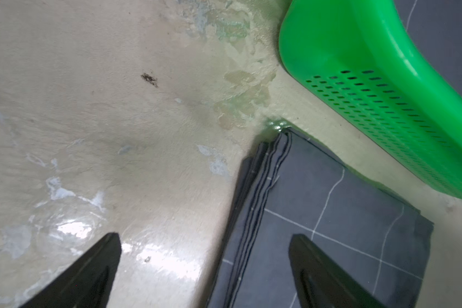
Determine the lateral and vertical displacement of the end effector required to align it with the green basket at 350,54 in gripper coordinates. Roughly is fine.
8 cm to the right and 8 cm up.
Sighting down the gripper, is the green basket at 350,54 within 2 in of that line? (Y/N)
N.
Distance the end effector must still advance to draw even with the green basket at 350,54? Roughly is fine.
5 cm.
